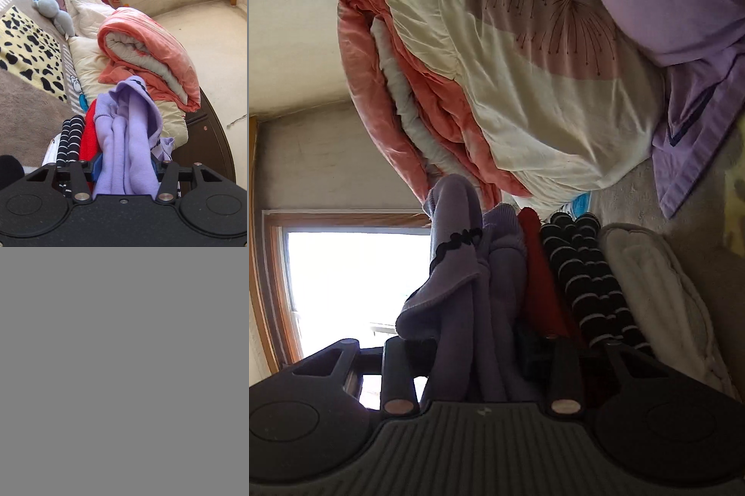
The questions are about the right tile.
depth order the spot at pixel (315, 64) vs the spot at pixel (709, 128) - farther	the spot at pixel (315, 64)
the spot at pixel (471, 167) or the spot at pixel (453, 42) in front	the spot at pixel (453, 42)
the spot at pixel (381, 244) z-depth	1.733 meters
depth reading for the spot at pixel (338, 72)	1.007 meters
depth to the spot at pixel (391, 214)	1.578 meters
